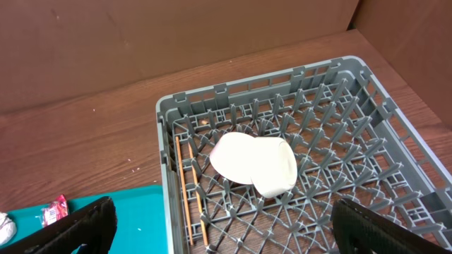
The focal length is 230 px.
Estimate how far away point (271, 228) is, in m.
0.445
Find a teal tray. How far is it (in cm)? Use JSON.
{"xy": [140, 236], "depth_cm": 46.3}
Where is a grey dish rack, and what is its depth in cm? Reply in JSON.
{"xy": [320, 104], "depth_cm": 58.3}
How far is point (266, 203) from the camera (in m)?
0.472
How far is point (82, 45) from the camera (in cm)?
55.0
